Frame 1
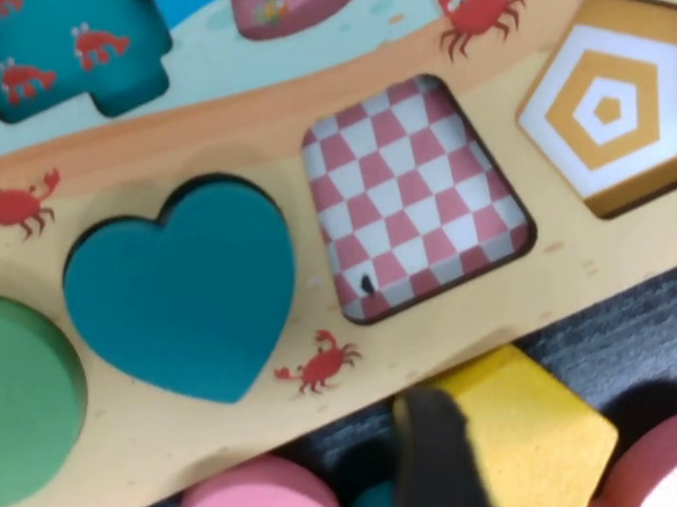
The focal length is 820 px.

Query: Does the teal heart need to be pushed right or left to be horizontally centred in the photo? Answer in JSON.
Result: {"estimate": "right"}
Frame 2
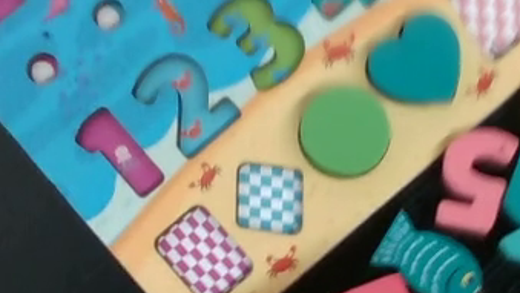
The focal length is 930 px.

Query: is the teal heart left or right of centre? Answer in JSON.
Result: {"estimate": "right"}
